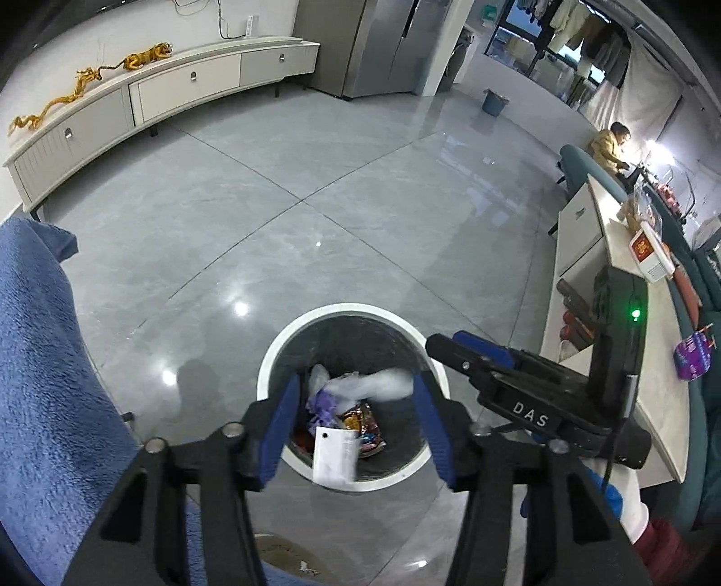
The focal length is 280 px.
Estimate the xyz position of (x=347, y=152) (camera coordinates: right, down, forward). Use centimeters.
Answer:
(-5.3, -61.5, 110.1)

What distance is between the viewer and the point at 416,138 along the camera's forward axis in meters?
1.366

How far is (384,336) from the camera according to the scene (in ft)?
1.355

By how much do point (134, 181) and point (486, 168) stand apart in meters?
1.786

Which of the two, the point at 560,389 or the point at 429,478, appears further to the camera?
the point at 429,478

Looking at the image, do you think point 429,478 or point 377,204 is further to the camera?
point 377,204

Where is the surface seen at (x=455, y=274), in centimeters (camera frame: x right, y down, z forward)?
(30.1, -5.9, 84.4)

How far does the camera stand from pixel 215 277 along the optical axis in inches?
25.54

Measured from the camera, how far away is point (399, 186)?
40.62 inches

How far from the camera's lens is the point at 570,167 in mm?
1420

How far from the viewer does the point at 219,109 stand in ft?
3.856

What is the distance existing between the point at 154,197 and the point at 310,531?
1.095 metres

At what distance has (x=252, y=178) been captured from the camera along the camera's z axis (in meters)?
0.883

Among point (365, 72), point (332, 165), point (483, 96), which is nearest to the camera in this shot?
point (332, 165)

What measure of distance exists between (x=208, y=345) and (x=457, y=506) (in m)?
0.691

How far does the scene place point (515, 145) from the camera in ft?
6.512

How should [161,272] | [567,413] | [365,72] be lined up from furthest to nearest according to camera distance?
1. [365,72]
2. [161,272]
3. [567,413]

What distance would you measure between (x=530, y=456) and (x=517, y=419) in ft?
0.173

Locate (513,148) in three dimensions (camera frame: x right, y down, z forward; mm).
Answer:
(1315, -1261, 1891)

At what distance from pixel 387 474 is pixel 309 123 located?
4.759 ft

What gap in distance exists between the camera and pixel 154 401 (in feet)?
1.474

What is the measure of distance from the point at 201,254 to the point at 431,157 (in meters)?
1.153
